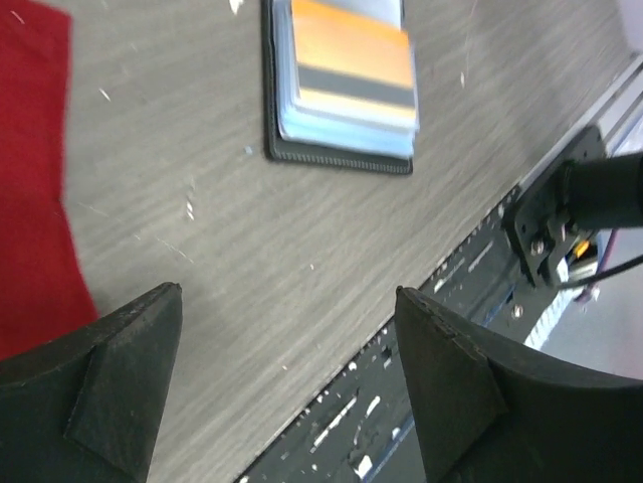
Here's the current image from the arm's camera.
From where the picture was taken, the point at (284, 104) is about 0.209m away.
Looking through the camera, the point at (56, 213) is about 0.153m away.
Between the point at (499, 185) and the point at (351, 242), the one lying at greater depth is the point at (499, 185).
The point at (636, 142) sits 0.529m from the camera.
The point at (56, 213) lies at a distance from the point at (284, 104) of about 0.112m.
From the lens, the point at (4, 116) is about 0.142m away.
